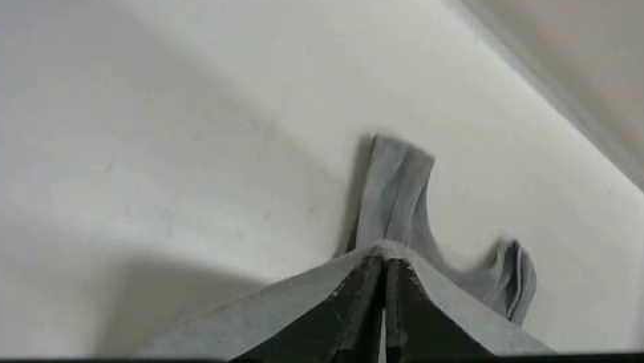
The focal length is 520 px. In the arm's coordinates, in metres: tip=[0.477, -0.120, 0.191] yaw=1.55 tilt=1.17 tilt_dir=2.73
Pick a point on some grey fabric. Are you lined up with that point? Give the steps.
Grey fabric: at (392, 212)
Where the gripper would land if it went straight down: (176, 278)
Error right in the picture ≈ 0.148 m
Error up in the picture ≈ 0.049 m
Picture right, in the arm's axes = (cos(yaw), sin(yaw)) = (cos(1.55), sin(1.55)) = (0.021, 1.000)
Picture up, in the arm's axes = (-sin(yaw), cos(yaw)) = (-1.000, 0.021)
Move = error right × picture right + error up × picture up = 0.148 × (0.021, 1.000) + 0.049 × (-1.000, 0.021) = (-0.046, 0.149) m
Target = tip + move = (0.477, -0.120) + (-0.046, 0.149) = (0.431, 0.029) m
Distance to move = √((-0.046)² + 0.149²) = 0.156 m
Lined up (within 0.02 m)? 0.156 ≥ 0.02, so no
